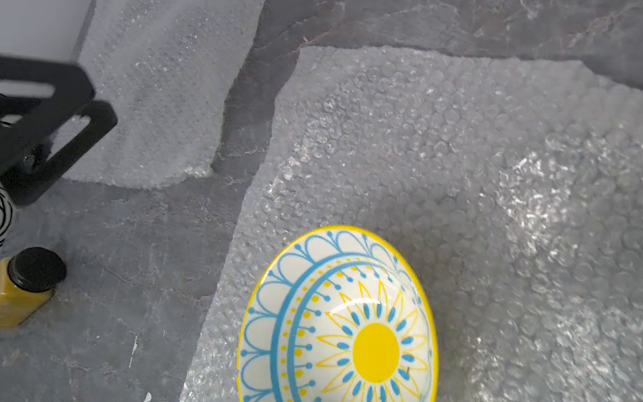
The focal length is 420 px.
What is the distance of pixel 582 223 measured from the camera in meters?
0.188

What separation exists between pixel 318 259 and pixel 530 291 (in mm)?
118

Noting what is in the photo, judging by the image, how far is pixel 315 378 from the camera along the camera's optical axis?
0.792 ft

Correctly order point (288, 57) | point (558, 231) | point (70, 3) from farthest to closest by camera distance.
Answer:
point (70, 3)
point (288, 57)
point (558, 231)

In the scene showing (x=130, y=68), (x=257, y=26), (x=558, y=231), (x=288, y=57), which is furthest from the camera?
(x=130, y=68)

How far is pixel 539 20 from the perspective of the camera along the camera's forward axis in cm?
23.0

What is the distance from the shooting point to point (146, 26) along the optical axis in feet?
1.699

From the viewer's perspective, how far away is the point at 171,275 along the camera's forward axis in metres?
0.394

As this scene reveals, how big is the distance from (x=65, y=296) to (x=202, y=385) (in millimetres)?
238

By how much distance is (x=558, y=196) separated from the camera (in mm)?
199

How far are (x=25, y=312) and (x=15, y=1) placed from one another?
0.385 metres

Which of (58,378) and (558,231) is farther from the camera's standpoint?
(58,378)

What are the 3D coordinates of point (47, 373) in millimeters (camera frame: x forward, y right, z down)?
(482, -265, 164)

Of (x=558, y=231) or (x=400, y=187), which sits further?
(x=400, y=187)

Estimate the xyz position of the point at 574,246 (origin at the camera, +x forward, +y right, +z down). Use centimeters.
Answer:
(18.9, 12.9, 2.1)

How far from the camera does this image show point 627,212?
17.6 cm

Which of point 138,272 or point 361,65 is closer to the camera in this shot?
point 361,65

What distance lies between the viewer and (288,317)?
247 mm

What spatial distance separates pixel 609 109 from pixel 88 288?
486 millimetres

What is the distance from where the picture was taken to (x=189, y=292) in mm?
373

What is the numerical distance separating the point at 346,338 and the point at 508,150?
0.139 meters

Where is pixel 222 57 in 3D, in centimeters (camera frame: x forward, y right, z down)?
(41.6, -8.4, -12.1)

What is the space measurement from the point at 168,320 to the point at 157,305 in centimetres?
2.1
